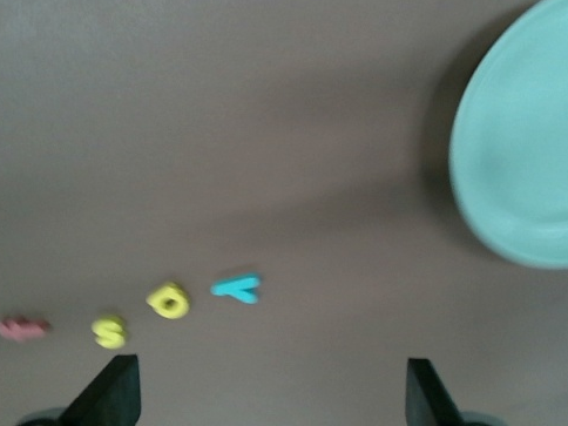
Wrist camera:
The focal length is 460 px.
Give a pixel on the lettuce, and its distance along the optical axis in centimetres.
Not found.
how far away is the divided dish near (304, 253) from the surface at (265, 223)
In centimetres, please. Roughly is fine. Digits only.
No divided dish in view.
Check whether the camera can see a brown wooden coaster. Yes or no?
No.
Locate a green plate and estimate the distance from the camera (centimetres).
(539, 154), 32 centimeters
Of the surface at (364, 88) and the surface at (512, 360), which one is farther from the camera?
surface at (512, 360)
